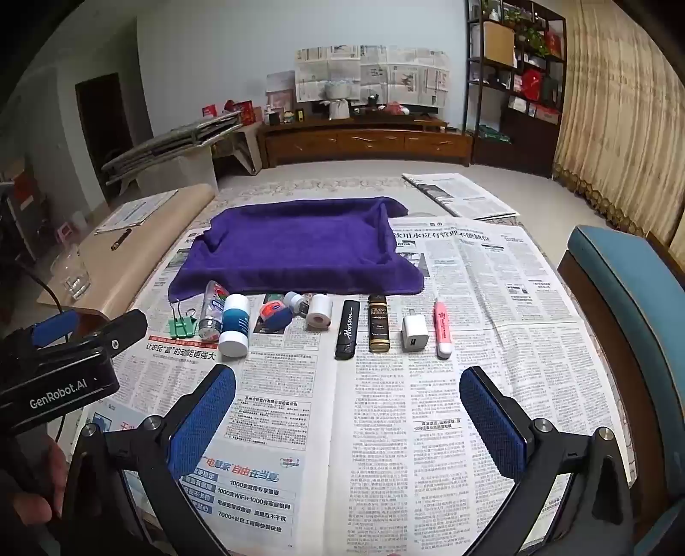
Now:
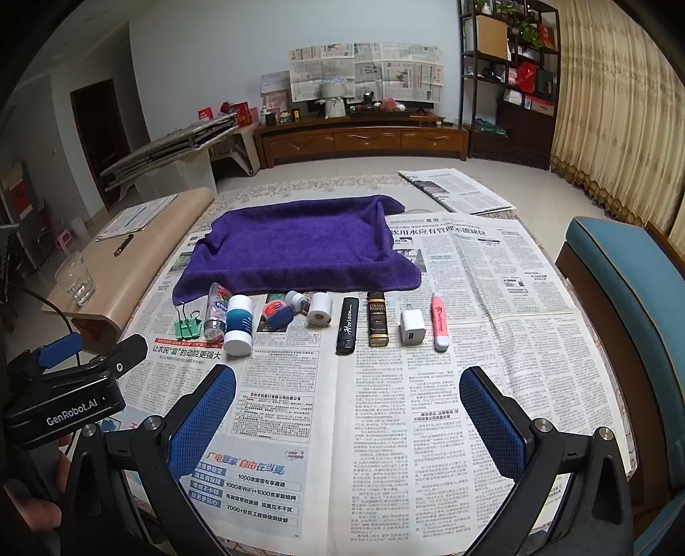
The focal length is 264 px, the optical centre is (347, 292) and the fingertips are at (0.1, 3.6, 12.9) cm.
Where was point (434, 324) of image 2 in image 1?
[437, 330]
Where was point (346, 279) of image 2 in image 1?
[347, 281]
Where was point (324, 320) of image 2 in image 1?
[323, 323]
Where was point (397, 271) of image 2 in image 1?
[399, 275]
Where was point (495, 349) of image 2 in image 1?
[498, 357]
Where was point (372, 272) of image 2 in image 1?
[374, 275]
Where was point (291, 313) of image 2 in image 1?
[289, 314]
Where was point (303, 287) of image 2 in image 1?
[302, 288]
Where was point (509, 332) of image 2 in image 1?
[513, 341]
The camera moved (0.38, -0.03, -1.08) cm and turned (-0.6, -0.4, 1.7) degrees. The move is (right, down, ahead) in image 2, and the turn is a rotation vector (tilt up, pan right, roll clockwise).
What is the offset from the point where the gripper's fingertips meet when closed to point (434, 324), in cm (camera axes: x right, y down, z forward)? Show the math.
In image 1: (437, 330)
Lens distortion: small
Without the rotation = (437, 330) rotated by (0.6, 0.4, -1.7) degrees = (440, 325)
Disparity in x = 440 - 434 = 6 px, too small to triangulate
Depth by eye ≈ 30.4 cm
Right of the camera ≈ 10.5 cm
Down from the camera ≈ 3.9 cm
From the fingertips = (right, down, depth) - fingertips = (10.5, 3.9, 30.4) - (0.1, 3.6, 12.9) = (10.4, 0.3, 17.5) cm
Between the fingers? no
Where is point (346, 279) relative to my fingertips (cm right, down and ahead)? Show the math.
In image 1: (347, 281)
Lens distortion: small
Without the rotation = (347, 281) rotated by (0.6, 0.4, -1.7) degrees = (348, 278)
Disparity in x = 348 - 346 = 2 px, too small to triangulate
Depth by eye ≈ 35.4 cm
Right of the camera = (x - centre x) × depth / focal length = (346 - 347) × 35.4 / 264 = -0.1 cm
Down from the camera = (y - centre y) × depth / focal length = (279 - 292) × 35.4 / 264 = -1.7 cm
From the fingertips = (right, down, depth) - fingertips = (-0.1, -1.7, 35.4) - (0.1, 3.6, 12.9) = (-0.2, -5.3, 22.5) cm
Between the fingers? no
